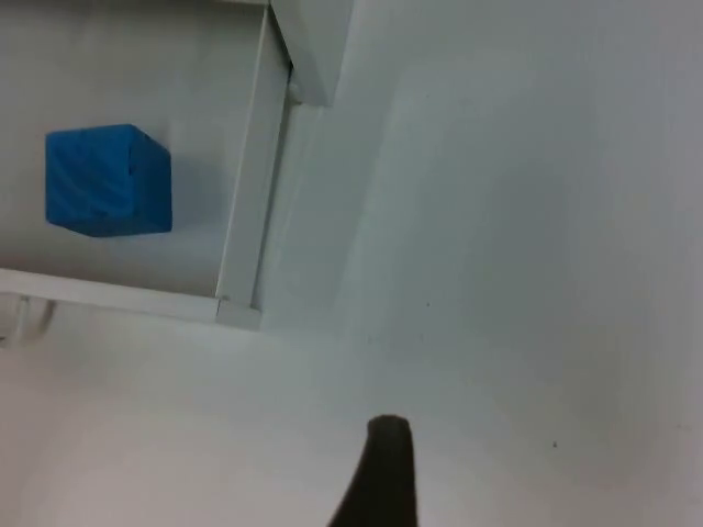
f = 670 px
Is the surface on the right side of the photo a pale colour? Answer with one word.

Yes

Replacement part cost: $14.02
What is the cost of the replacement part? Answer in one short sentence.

The replacement part costs $14.02.

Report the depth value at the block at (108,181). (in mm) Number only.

362

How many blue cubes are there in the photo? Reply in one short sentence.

There is one blue cube.

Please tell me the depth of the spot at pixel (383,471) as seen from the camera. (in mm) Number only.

95

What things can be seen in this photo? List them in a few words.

Blue block, open white drawer or tray, pale surface, dark gripper finger.

